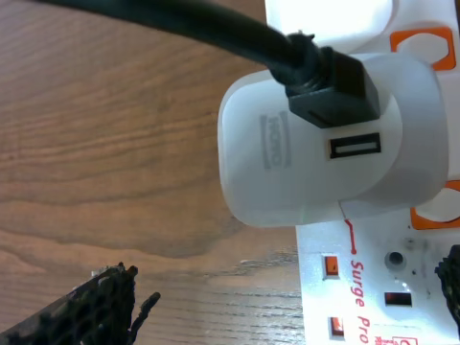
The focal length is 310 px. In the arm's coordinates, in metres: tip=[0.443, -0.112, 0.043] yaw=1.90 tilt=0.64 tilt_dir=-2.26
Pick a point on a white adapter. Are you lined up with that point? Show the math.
White adapter: pixel (306, 173)
Spot straight below the gripper: (301, 268)
Gap right in the picture: about 0.012 m
Gap up in the picture: about 0.033 m
Picture right, in the arm's axes = (cos(yaw), sin(yaw)) = (cos(1.90), sin(1.90)) = (-0.323, 0.946)
Picture up, in the arm's axes = (-sin(yaw), cos(yaw)) = (-0.946, -0.323)
Move = gap right * picture right + gap up * picture up = 0.012 * (-0.323, 0.946) + 0.033 * (-0.946, -0.323) = (-0.035, 0.001) m
New position = tip + move = (0.443, -0.112) + (-0.035, 0.001) = (0.408, -0.111) m
Distance to move = sqrt((-0.035)^2 + 0.001^2) = 0.035 m
Lined up (within 0.02 m)? 0.035 >= 0.02, so no
